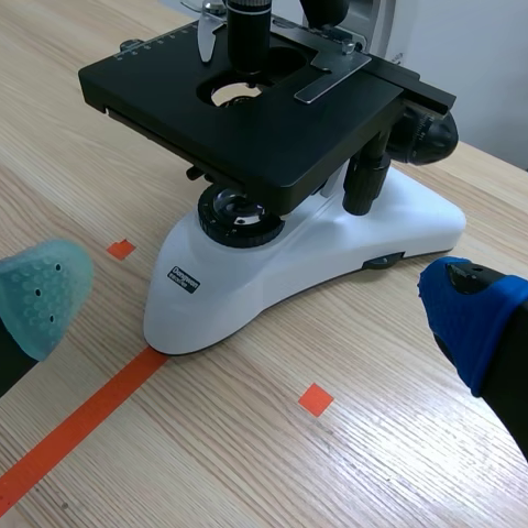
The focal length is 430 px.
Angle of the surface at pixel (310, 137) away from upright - 88°
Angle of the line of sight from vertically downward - 38°
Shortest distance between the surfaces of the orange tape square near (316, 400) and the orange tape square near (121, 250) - 197 millimeters
